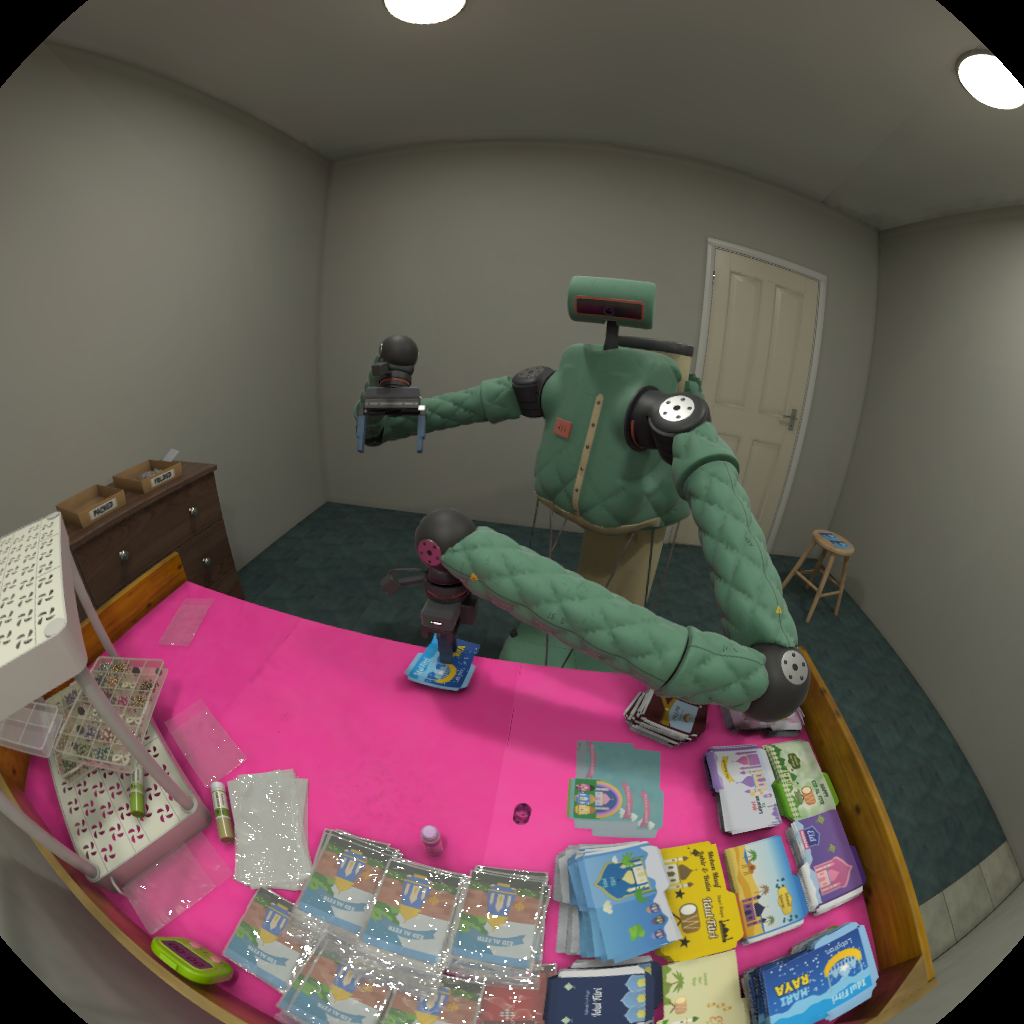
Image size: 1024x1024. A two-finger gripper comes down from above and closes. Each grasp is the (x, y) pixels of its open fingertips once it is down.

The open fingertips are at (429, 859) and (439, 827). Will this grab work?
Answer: Yes

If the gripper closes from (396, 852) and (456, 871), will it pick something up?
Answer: No

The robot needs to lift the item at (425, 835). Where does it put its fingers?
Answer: [[414, 845], [450, 839]]

